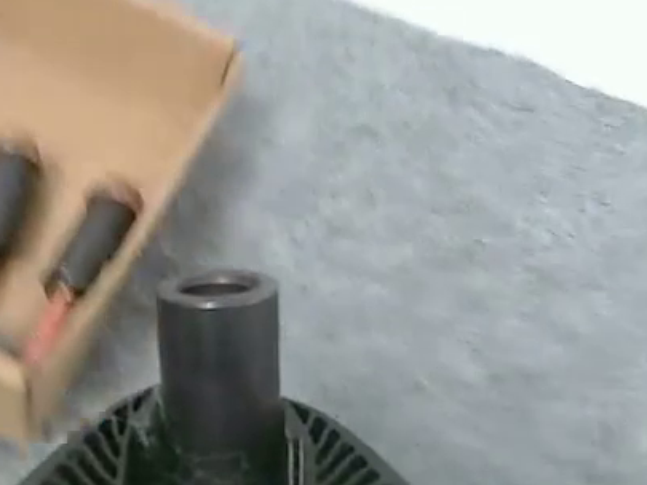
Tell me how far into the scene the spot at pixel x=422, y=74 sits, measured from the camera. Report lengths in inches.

It's 17 inches away.

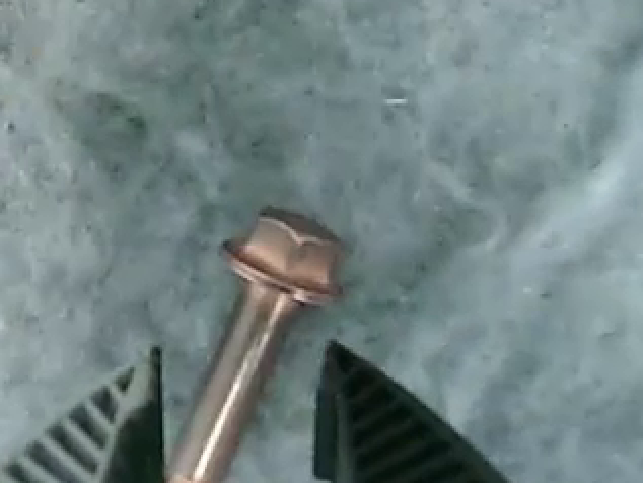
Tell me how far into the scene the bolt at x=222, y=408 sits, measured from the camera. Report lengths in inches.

It's 6 inches away.

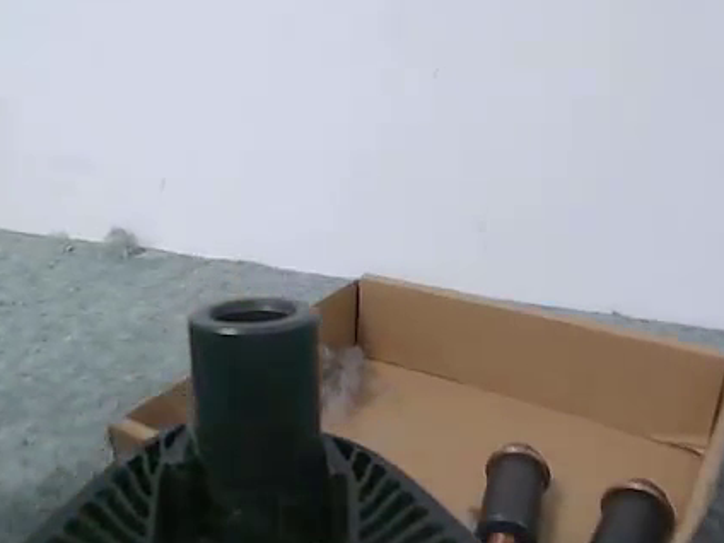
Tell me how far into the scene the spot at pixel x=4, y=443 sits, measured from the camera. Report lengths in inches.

It's 12 inches away.

